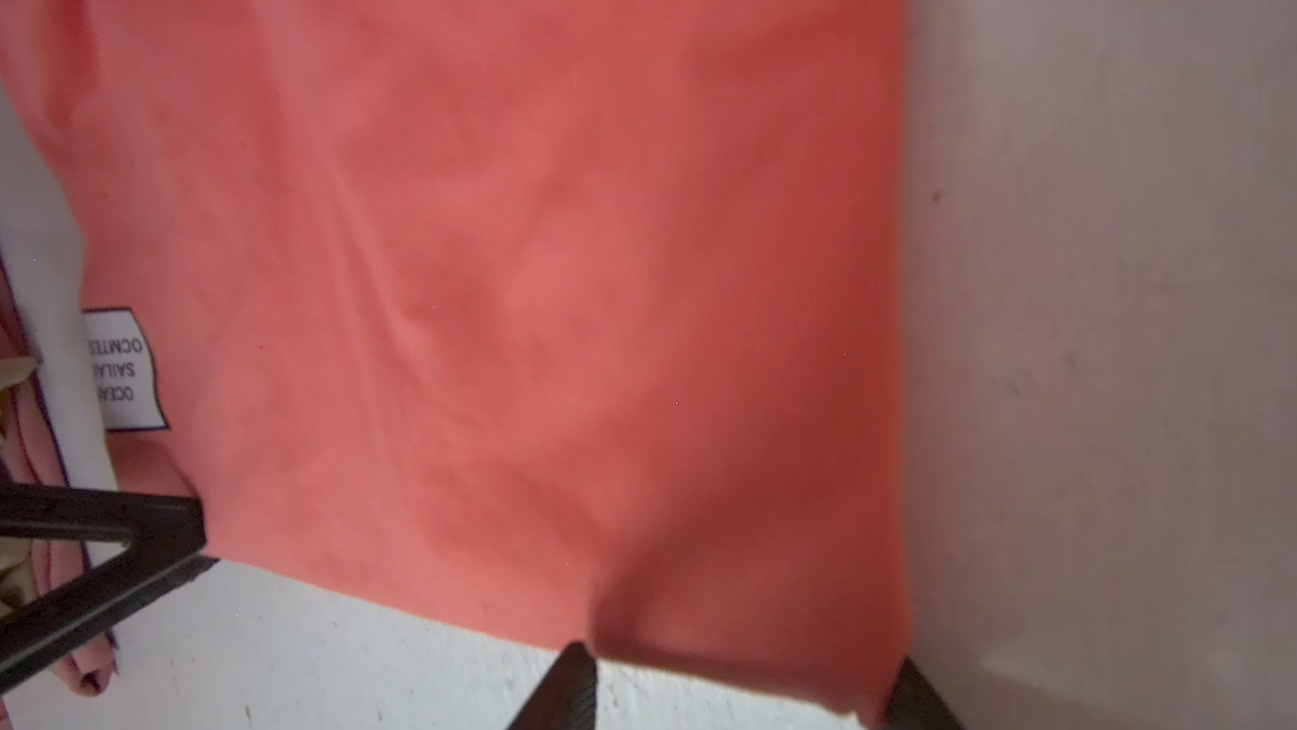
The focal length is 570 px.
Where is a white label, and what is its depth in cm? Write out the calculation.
Location: (122, 357)
Opposite edges: (109, 308), (137, 430)
Size in pixels = sqrt((137 - 109)^2 + (430 - 308)^2) = 125 px
Real size: about 3.3 cm
Distance from the camera = focal length * real size / size in pixels = 570 * 3.3 / 125 = 15.0 cm
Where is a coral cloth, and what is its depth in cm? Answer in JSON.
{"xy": [460, 122], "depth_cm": 9.2}
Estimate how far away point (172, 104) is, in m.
0.123
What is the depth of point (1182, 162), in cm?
6.7
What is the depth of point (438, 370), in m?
0.103
